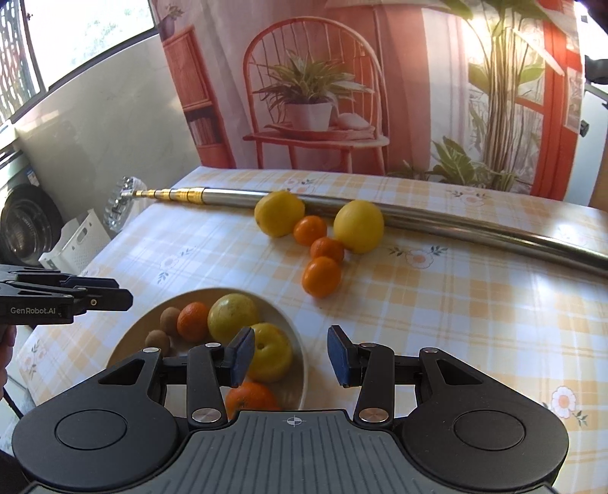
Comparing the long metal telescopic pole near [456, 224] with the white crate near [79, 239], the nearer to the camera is the long metal telescopic pole.
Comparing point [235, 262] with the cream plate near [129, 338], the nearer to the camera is the cream plate near [129, 338].
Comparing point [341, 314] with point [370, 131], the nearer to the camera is point [341, 314].
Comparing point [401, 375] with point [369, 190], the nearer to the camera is point [401, 375].
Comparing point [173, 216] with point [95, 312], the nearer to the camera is point [95, 312].
